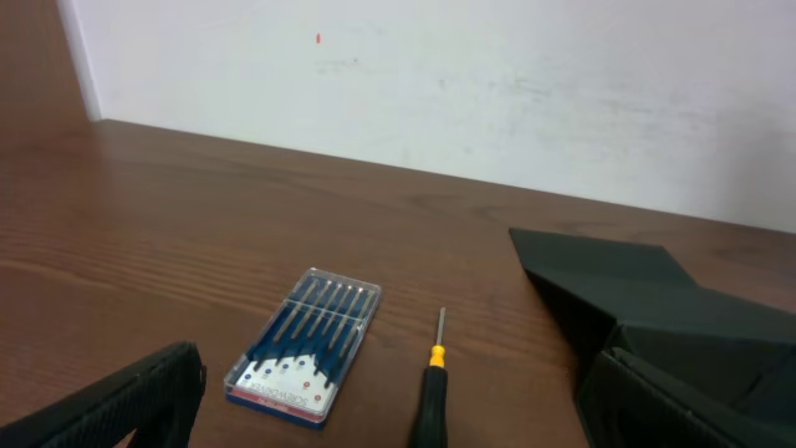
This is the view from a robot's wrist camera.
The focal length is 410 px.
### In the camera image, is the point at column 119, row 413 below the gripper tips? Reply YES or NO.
YES

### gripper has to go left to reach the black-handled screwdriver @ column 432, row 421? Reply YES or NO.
NO

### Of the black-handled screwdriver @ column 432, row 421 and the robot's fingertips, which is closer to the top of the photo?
the robot's fingertips

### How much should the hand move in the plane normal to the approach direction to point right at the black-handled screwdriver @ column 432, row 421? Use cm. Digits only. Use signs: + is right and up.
(2, -15)

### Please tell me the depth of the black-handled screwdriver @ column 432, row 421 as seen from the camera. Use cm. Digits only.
25

